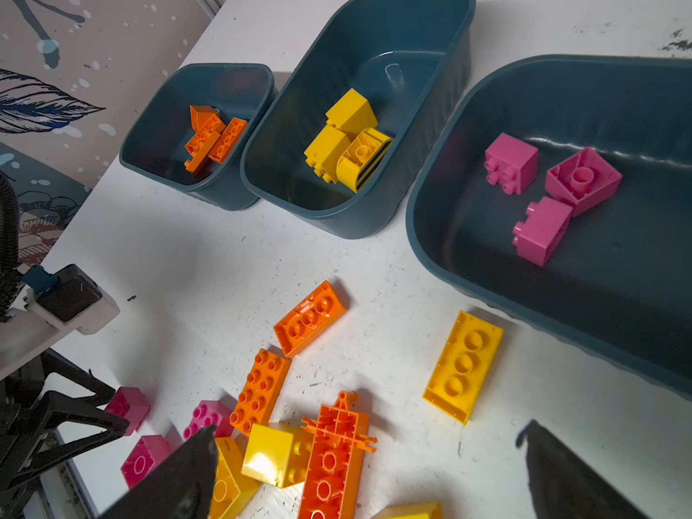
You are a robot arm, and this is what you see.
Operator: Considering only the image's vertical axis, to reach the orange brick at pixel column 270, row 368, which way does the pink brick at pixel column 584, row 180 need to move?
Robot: down
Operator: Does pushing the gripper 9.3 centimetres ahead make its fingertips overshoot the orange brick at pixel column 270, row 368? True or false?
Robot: false
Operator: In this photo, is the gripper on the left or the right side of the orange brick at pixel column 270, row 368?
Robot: right
